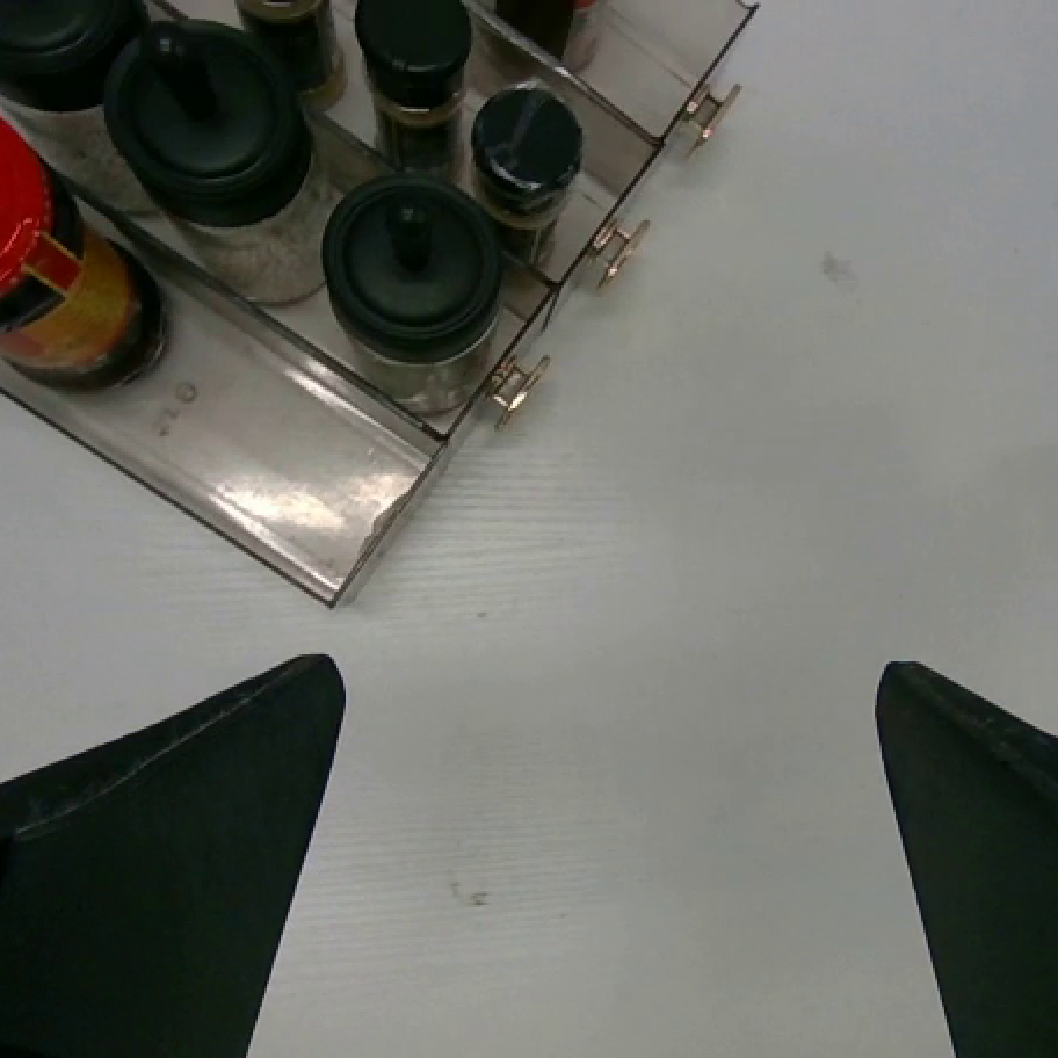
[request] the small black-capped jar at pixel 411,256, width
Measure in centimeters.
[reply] approx. 5.8cm
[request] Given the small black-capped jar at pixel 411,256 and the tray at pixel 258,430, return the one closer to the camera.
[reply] the small black-capped jar
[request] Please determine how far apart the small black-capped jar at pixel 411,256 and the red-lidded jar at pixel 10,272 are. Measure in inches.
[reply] approx. 4.6in
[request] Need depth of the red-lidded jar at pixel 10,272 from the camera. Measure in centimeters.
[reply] approx. 26.1cm
